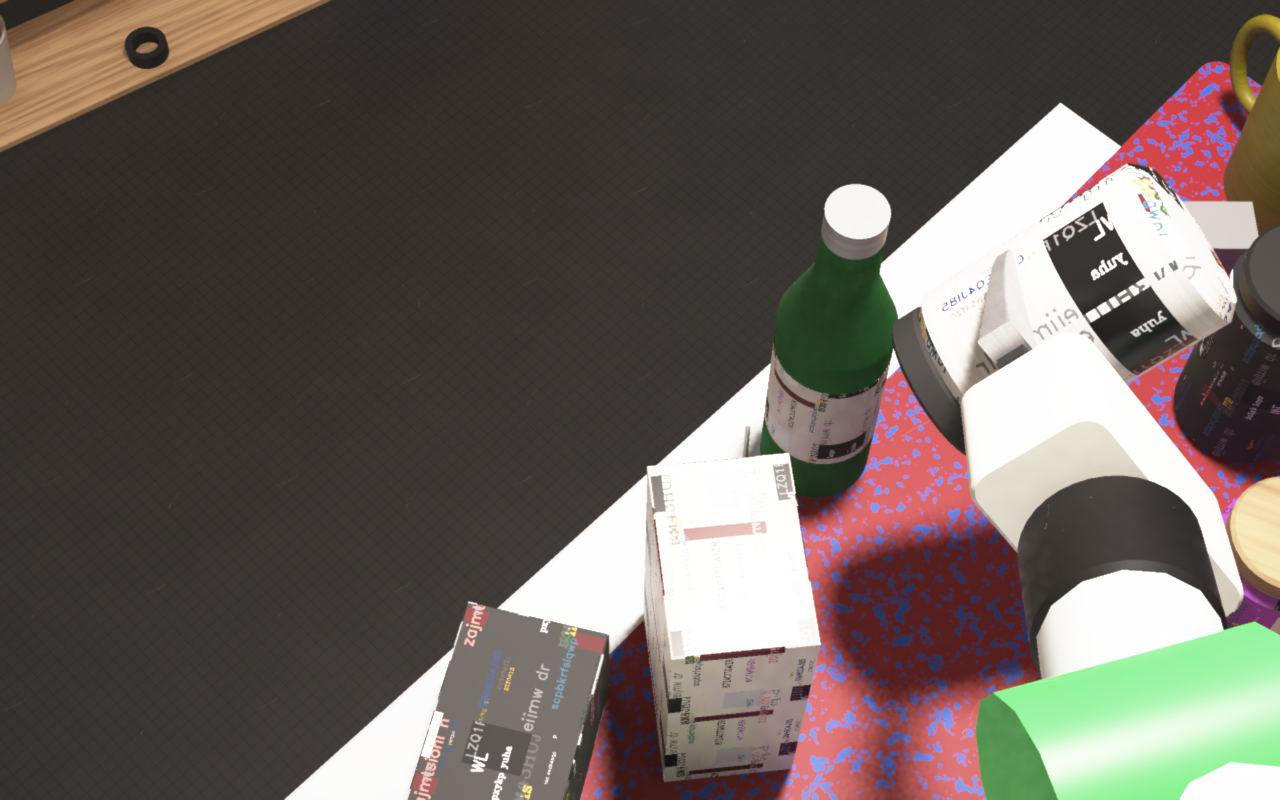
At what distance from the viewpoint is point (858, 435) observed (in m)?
1.038

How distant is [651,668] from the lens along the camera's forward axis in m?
1.029

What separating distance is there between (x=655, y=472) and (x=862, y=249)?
138 mm

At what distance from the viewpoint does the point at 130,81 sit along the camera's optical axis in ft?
7.756

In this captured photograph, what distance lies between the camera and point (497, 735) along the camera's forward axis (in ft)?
3.100

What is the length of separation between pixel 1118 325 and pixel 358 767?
446 millimetres

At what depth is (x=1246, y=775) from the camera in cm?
58.3

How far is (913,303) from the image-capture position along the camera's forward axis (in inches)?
45.45

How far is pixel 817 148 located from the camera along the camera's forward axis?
233.5 cm

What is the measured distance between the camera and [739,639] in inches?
34.25

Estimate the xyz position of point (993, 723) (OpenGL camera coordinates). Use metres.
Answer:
(0.112, -0.102, -0.629)

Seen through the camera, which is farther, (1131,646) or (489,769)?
(489,769)

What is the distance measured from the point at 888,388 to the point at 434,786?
0.358m

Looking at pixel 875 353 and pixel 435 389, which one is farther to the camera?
pixel 435 389

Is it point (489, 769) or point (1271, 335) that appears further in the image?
point (1271, 335)

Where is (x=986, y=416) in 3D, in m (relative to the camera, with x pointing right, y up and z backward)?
(0.130, -0.006, -0.746)

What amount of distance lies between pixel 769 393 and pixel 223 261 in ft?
4.373

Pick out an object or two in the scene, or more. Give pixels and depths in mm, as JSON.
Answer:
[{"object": "box", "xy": [727, 615], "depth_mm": 875}, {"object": "jar", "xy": [1081, 282], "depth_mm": 833}]
